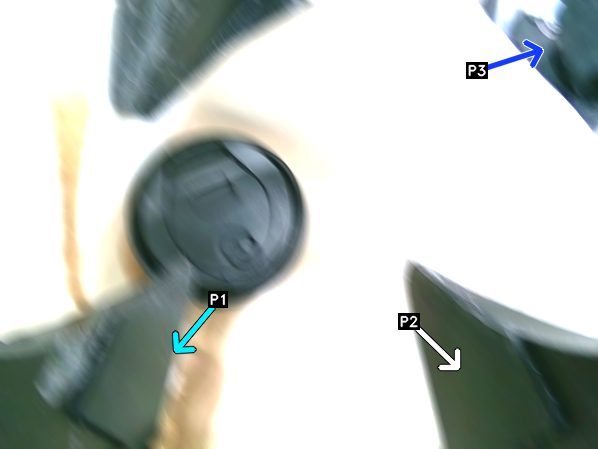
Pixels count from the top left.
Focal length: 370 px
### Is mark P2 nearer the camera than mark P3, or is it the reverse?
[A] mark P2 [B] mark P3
[A]

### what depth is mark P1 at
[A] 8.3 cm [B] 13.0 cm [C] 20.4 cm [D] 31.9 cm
[B]

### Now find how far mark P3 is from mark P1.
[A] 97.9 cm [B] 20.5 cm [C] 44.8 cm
[C]

